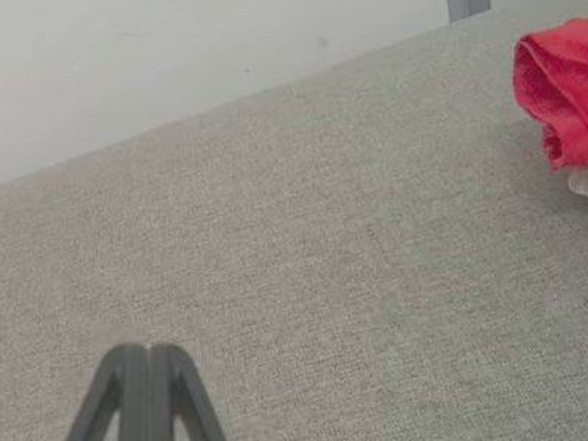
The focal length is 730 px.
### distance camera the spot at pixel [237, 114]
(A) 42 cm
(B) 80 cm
A

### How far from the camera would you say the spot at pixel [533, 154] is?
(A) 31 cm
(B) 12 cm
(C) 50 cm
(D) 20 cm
A

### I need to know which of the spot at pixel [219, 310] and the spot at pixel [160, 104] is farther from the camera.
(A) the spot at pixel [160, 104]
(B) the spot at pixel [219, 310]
A

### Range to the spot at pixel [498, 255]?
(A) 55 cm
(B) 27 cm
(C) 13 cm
B

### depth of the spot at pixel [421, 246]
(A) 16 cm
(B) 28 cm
B

